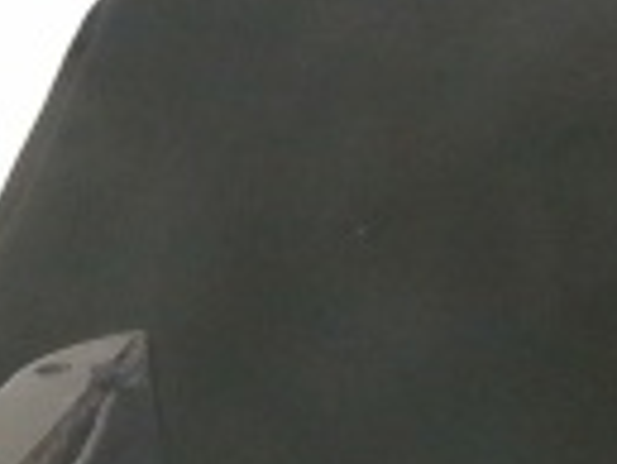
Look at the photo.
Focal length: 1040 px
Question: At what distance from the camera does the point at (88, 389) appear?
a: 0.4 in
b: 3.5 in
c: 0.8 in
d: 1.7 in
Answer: b: 3.5 in

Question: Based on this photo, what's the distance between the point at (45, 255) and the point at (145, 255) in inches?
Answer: 0.6 in

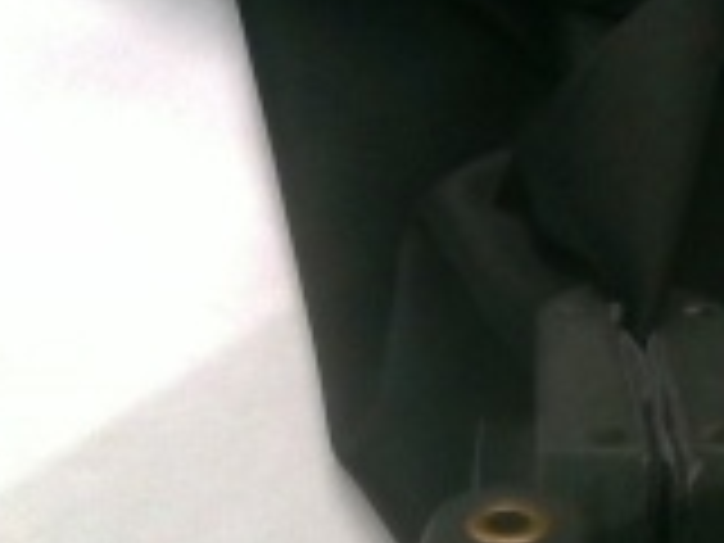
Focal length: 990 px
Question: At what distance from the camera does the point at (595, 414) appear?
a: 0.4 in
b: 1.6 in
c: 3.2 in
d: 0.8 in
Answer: c: 3.2 in

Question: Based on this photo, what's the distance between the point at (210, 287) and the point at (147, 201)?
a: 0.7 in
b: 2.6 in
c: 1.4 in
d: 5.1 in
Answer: a: 0.7 in

